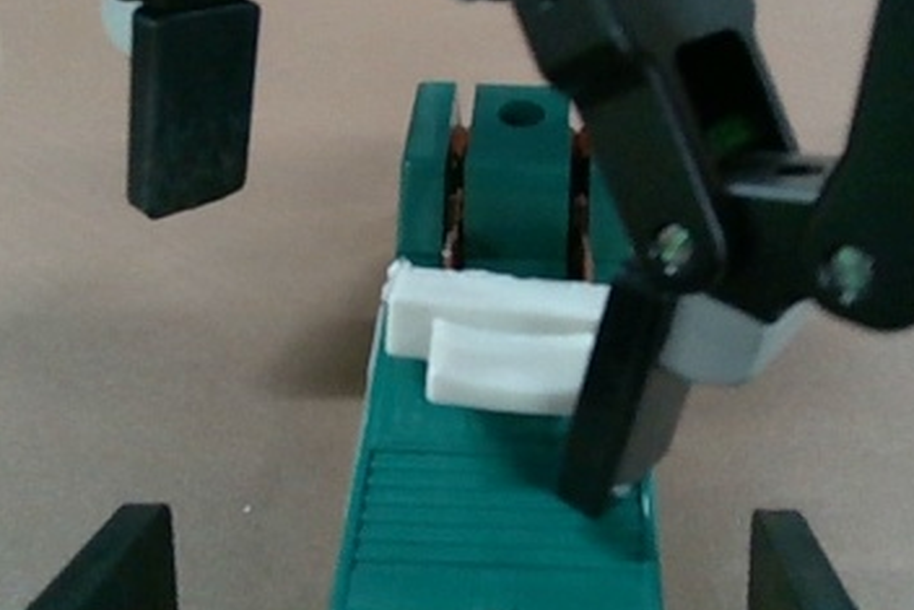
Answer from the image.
You're looking through the wrist camera. How would you move to aim straight at the switch @ 497,530? Answer in a sentence.

I'd say 7 mm to the right and 19 mm up.

